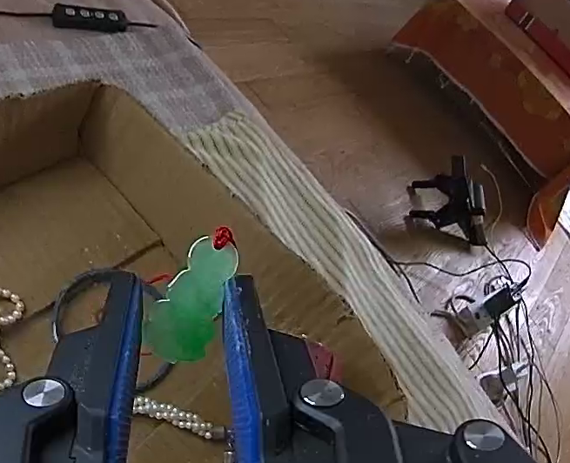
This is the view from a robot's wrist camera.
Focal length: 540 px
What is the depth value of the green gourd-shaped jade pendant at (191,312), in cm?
12.4
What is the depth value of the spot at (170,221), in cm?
31.6
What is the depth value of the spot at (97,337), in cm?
9.3
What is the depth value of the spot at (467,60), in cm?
148.5
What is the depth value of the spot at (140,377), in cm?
26.6
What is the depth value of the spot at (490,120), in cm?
151.4
